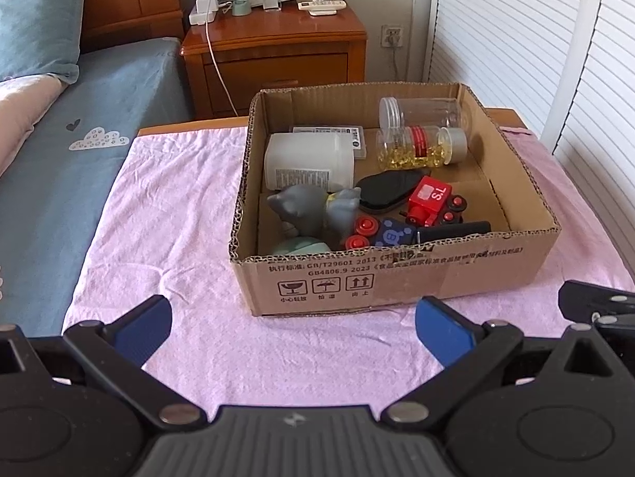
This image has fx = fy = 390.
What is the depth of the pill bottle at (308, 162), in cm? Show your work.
Real span ≈ 8.1 cm
Edges: (264, 161), (353, 163)
Apparent span = √((353 - 264)² + (163 - 161)²) = 89 px
Depth = focal length · real span / apparent span = 390 · 8.1 / 89 = 35.5 cm
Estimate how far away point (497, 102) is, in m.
0.902
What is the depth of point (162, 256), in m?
0.356
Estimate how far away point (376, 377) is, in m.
0.263
